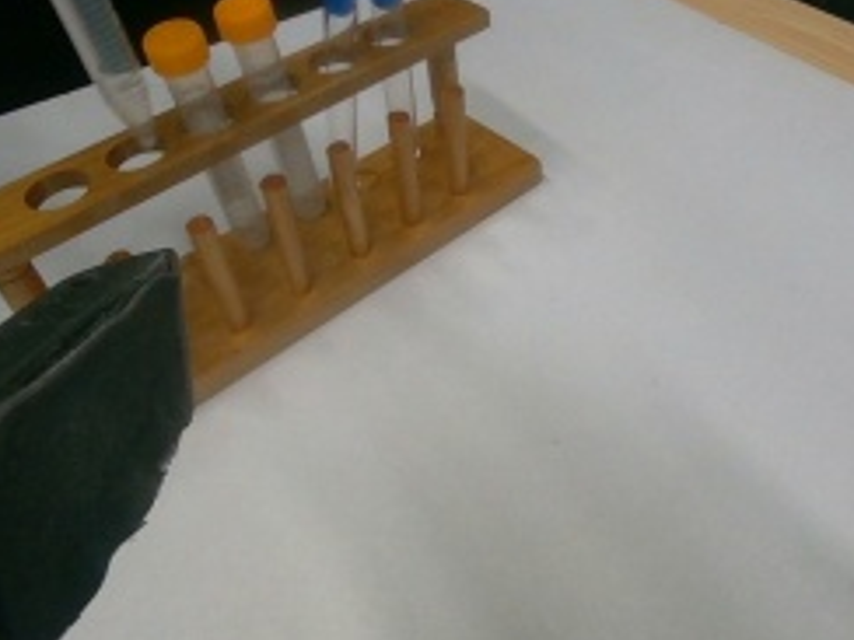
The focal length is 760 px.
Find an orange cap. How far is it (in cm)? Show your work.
Position in the image: (176, 54)
Edge pixels: (145, 47), (208, 47)
Apparent size = 208 − 145 = 63 px
Real size ≈ 2.1 cm
Depth = focal length × real size / apparent size = 760 × 2.1 / 63 = 25.3 cm
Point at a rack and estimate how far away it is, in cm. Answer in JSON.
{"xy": [260, 295], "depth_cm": 32.4}
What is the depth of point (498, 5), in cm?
53.8
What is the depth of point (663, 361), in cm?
30.3
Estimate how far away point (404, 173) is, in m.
0.332
